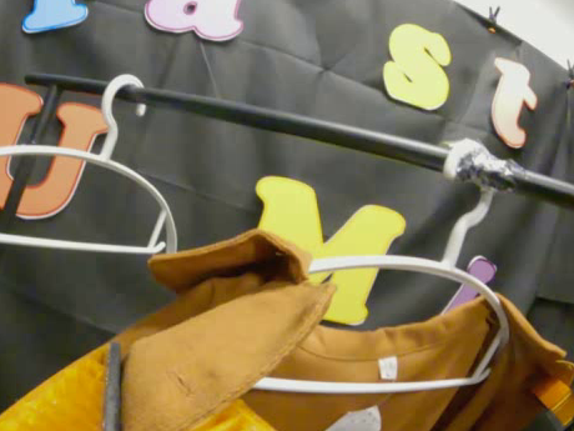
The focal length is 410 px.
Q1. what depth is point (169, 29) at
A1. Somewhere near 77.9 cm.

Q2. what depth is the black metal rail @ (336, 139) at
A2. Somewhere near 28.3 cm.

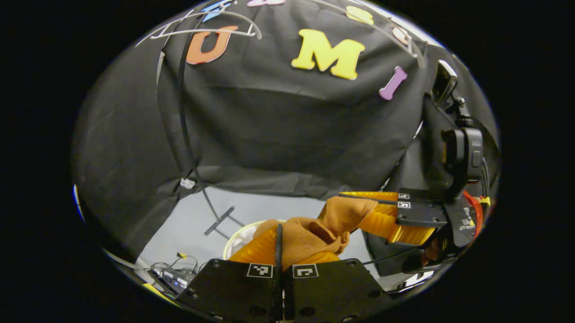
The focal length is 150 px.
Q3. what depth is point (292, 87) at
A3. Somewhere near 60.7 cm.

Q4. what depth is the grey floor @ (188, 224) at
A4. Somewhere near 75.3 cm.

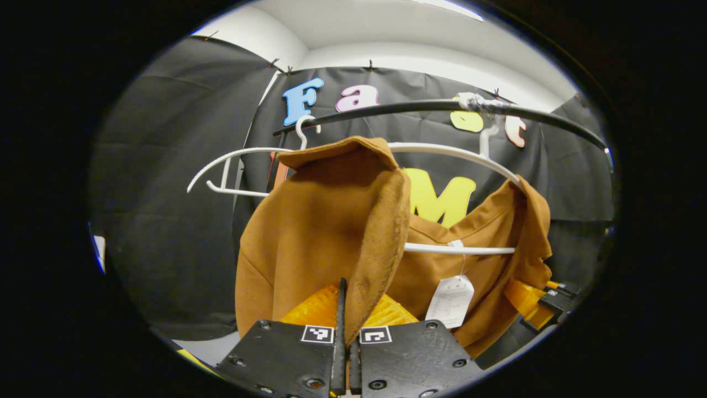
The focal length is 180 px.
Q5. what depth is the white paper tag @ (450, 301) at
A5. Somewhere near 13.0 cm.

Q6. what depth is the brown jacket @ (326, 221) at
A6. Somewhere near 11.0 cm.

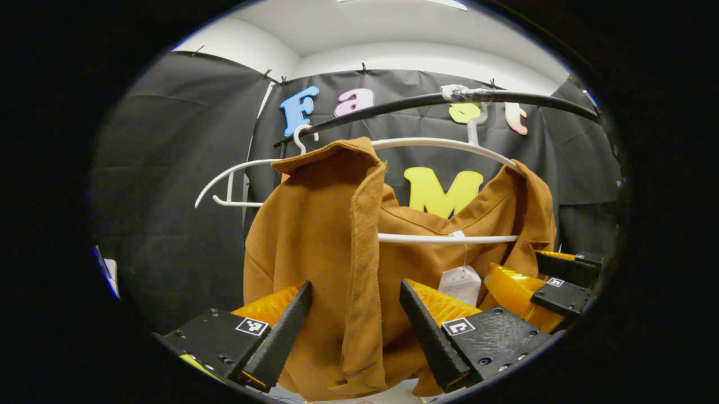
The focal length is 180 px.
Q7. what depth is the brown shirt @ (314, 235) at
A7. Somewhere near 11.6 cm.

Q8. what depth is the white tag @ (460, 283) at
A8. Somewhere near 14.1 cm.

